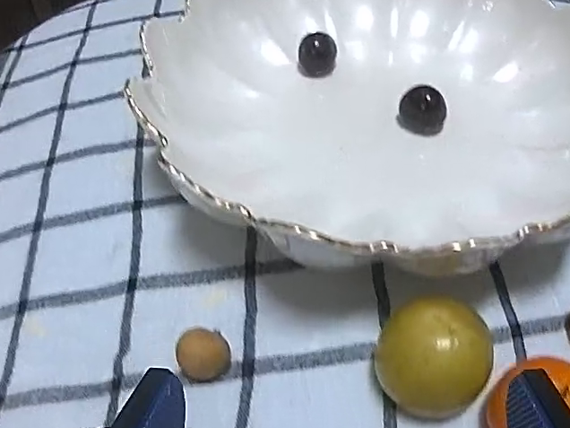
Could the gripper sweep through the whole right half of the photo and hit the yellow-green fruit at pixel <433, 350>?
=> yes
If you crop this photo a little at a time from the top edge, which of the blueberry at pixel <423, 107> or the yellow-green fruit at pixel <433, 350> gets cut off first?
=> the blueberry
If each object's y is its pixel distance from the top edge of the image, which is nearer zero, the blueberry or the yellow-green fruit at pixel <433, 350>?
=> the blueberry
